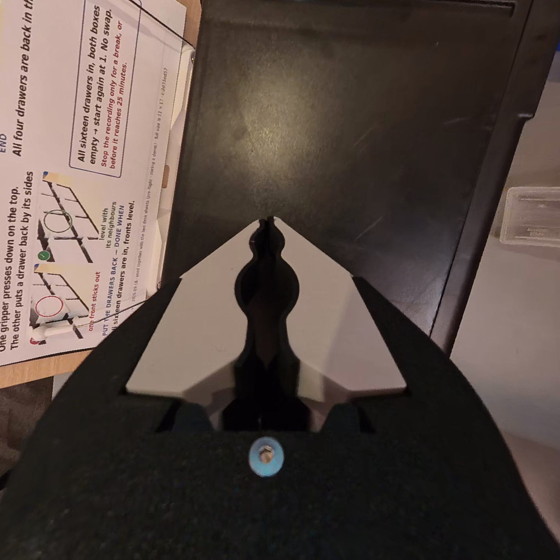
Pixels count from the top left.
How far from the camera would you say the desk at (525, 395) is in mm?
approximately 357 millimeters
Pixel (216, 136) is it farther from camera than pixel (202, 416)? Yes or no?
yes
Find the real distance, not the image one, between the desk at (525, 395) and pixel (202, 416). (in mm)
approximately 431 millimeters
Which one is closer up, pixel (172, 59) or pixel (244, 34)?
pixel (244, 34)
